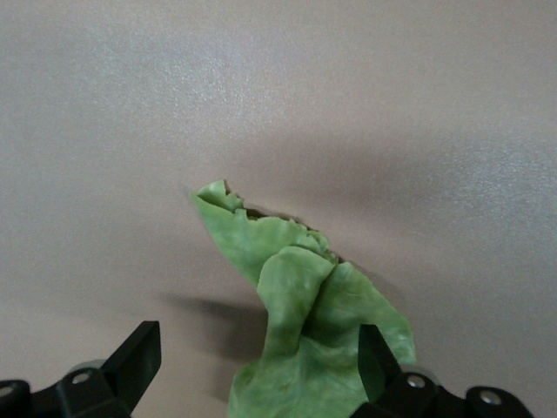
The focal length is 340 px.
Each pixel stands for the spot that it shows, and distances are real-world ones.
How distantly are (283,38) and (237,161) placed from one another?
55 millimetres

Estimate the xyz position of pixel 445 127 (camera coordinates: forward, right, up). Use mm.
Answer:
(141, 69, 36)

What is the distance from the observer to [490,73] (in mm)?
135

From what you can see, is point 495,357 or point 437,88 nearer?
point 437,88

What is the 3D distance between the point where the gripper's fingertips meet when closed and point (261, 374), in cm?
1.8

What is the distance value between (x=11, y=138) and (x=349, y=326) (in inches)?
7.24

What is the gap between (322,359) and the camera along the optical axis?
0.155 meters

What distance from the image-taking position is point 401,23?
0.134m

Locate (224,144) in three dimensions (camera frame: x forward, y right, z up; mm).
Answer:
(152, -25, 31)

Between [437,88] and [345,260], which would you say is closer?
[437,88]

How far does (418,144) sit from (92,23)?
0.151 metres

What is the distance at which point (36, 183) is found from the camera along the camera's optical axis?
0.546 feet

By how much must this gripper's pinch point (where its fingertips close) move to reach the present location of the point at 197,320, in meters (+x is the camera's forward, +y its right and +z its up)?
(0.011, -0.033, 0.006)

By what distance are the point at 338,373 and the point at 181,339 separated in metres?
0.083

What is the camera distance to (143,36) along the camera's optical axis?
0.476 feet

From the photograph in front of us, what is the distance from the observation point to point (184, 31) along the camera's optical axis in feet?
0.469

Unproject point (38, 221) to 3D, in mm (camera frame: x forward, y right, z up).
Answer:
(171, -124, -5)

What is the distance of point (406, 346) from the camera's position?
0.150 metres

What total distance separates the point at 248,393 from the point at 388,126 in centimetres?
13.2

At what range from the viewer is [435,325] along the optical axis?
0.530 feet

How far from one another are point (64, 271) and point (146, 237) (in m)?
0.052

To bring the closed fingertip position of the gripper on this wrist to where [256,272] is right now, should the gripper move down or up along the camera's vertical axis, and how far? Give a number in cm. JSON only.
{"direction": "up", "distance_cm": 3.4}

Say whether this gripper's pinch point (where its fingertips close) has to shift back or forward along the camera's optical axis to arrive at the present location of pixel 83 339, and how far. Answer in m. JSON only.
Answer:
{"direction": "forward", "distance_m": 0.021}

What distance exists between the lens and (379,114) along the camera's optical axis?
14.3cm
